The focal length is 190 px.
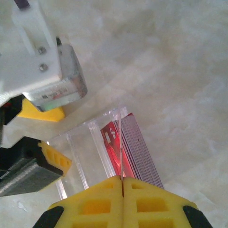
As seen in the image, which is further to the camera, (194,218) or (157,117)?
(157,117)

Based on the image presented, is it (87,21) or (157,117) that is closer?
(157,117)

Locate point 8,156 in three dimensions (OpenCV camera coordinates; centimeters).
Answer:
(-8.5, 3.4, 15.2)

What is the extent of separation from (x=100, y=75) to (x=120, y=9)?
0.10m

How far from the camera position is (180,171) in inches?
9.05

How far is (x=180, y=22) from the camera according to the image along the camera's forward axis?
0.26 meters

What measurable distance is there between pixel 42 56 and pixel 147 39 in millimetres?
170

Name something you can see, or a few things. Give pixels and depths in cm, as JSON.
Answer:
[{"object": "cards", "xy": [137, 147], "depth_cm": 16.2}]

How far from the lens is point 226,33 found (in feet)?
0.81

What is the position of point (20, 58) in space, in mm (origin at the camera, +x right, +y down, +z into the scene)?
(-67, -40, 136)

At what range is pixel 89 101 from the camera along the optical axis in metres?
0.26

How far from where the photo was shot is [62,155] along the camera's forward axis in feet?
0.63

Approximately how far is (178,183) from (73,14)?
0.900 feet

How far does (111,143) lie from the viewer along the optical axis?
182 mm

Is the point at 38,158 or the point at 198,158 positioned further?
the point at 198,158

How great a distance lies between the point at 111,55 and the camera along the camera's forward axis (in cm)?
26.0

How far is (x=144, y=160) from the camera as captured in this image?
16.0 cm

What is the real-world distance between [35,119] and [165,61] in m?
0.19
